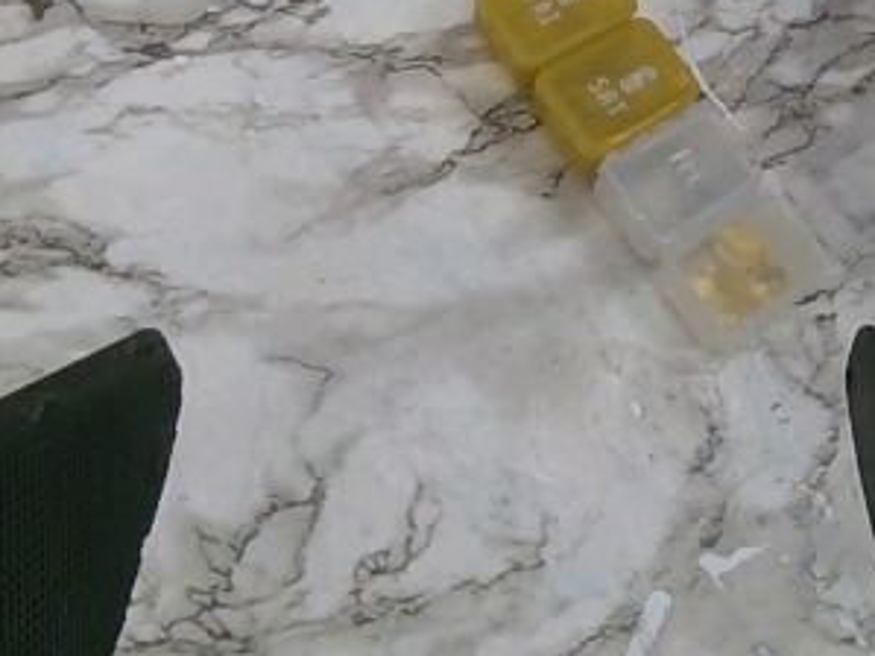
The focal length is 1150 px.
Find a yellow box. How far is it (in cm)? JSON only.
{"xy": [627, 80], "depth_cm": 30.6}
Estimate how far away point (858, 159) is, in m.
0.346
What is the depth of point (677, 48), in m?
0.344
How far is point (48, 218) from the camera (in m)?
0.279
